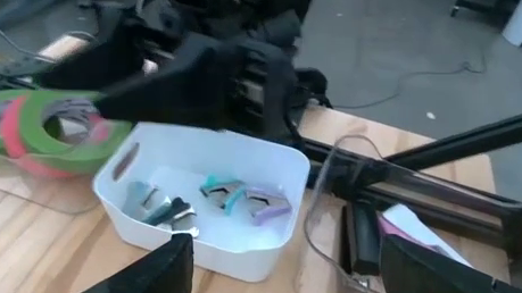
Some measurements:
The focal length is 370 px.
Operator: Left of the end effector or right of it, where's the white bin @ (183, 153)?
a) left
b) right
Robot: a
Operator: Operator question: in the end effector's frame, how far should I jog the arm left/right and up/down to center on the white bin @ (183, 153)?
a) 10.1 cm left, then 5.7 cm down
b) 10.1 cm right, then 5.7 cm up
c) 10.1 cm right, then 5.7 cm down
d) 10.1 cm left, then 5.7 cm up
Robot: a
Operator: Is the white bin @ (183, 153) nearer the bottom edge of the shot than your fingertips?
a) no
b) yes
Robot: a
